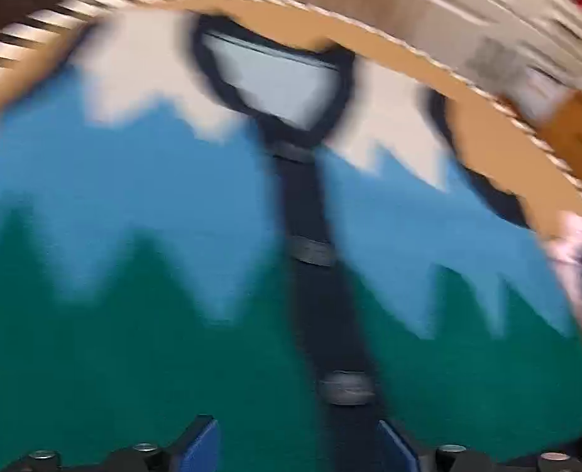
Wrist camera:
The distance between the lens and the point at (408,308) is 29 cm.
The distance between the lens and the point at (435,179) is 41 cm.
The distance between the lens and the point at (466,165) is 46 cm.
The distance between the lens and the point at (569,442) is 27 cm.
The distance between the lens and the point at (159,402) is 20 cm.
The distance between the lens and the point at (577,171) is 105 cm.
